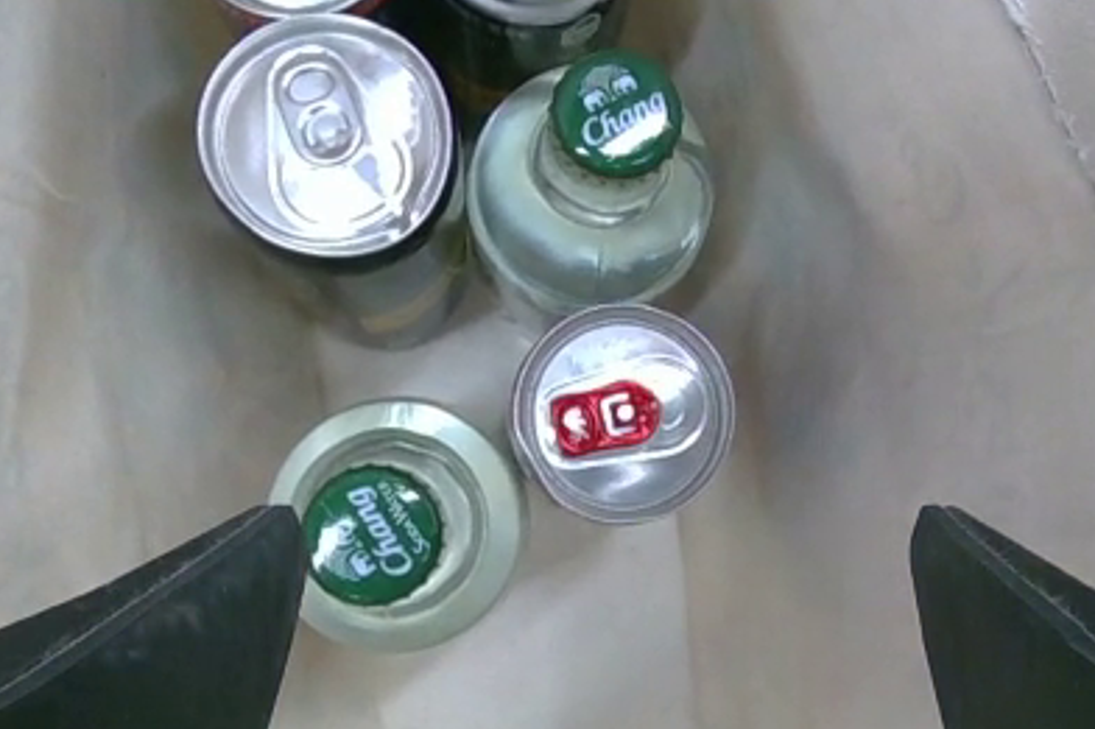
> Does a 4 in opening suffice to grasp the silver can near (621,423) across its width? Write 1 for yes and 0 for no.
1
> I'd like the distance from the camera to the green-capped bottle near (590,174). Round it.
9 in
